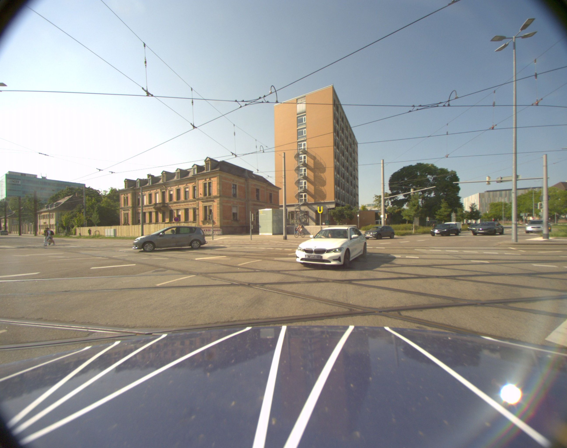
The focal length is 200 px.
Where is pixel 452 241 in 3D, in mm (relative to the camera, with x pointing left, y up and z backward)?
(-14541, -1356, -17232)

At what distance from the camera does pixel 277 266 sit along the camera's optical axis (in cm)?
808

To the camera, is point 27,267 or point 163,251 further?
point 163,251

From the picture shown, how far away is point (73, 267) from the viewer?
27.6 feet

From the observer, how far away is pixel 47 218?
2466 inches

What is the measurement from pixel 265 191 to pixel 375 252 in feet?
118

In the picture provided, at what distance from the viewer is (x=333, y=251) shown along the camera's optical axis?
22.8 ft

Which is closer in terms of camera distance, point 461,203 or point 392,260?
point 392,260

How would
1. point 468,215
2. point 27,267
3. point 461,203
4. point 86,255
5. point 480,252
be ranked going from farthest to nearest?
1. point 461,203
2. point 468,215
3. point 86,255
4. point 480,252
5. point 27,267

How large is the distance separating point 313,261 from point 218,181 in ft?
97.8

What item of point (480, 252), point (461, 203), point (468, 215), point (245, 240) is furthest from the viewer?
point (461, 203)

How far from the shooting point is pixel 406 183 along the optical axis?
6212cm

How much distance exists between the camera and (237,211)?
3749cm

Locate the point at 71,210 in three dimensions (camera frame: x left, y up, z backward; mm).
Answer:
(65510, 4974, -61319)

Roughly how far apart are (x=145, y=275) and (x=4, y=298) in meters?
2.86

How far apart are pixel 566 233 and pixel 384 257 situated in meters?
23.2

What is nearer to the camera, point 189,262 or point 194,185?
point 189,262

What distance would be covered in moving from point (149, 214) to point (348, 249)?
5117cm

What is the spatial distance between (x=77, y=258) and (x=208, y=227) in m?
24.3

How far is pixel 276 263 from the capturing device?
8.78 m

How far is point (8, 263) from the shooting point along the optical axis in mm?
9562

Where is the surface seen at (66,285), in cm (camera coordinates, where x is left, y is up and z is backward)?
(637, -173, -581)

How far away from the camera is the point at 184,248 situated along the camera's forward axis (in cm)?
1328
